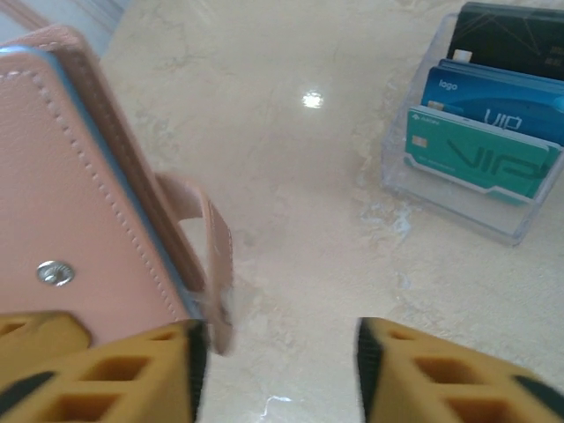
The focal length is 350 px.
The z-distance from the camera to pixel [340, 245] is 29 centimeters.
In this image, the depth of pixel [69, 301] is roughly 10 centimeters.
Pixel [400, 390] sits 6 centimeters from the camera.
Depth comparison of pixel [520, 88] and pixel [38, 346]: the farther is pixel [520, 88].
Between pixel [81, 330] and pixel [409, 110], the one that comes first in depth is pixel [81, 330].
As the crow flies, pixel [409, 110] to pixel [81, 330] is 23 centimeters.
